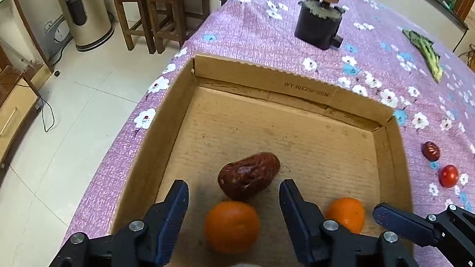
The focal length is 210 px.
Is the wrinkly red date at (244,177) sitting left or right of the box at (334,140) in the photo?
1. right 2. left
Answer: 2
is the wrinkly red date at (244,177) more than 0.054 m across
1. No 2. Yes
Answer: 1
